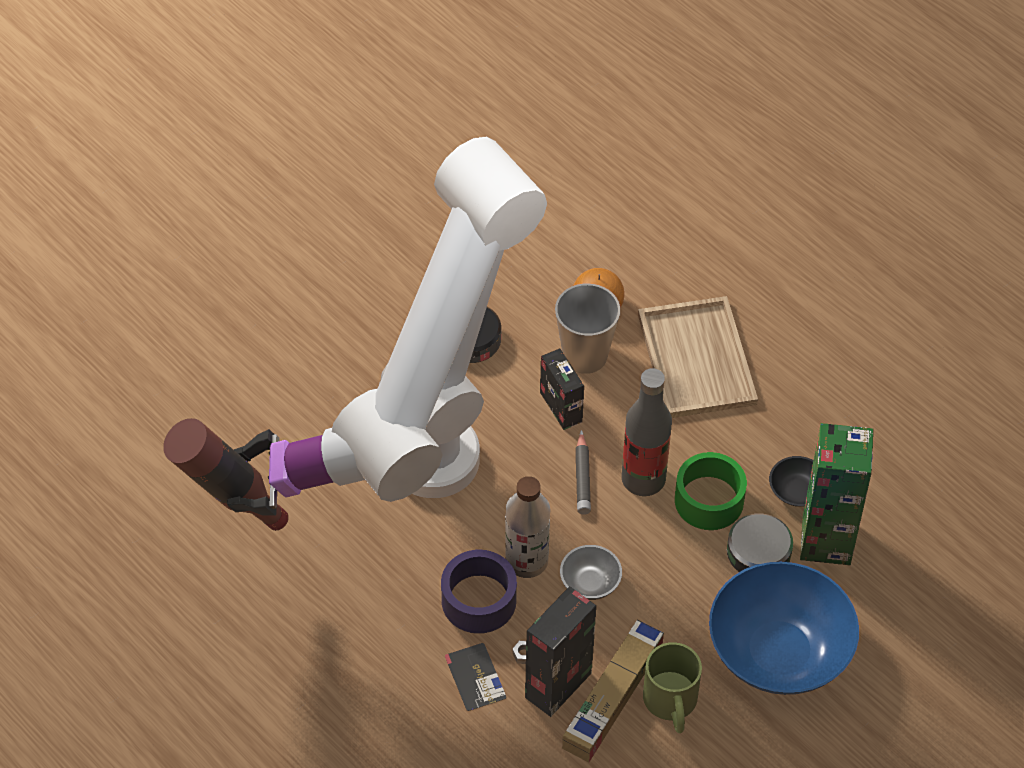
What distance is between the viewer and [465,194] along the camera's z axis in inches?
116.05

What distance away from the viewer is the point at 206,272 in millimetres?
3542

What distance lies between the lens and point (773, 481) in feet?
10.910

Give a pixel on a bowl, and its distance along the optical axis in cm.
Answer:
[791,479], 334.1 cm

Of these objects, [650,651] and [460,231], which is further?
[650,651]

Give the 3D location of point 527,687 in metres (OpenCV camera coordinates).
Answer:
(0.019, 0.381, 3.124)

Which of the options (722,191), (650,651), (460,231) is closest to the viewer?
(460,231)

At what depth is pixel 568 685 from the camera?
122.89 inches

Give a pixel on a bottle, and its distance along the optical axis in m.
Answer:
[647,438], 3.216 m

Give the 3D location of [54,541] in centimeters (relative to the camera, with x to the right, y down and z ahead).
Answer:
(-60.4, 20.8, 328.1)

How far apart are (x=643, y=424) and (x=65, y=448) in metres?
0.791

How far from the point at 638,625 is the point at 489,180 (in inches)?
24.64

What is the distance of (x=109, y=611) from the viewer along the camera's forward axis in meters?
3.221

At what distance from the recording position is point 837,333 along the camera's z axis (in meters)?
3.488

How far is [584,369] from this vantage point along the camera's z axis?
3434 mm

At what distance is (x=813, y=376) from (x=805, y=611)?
384mm

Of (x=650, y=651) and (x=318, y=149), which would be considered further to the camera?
(x=318, y=149)

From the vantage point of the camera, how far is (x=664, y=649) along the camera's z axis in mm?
3119

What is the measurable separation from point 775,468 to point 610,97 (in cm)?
71.1
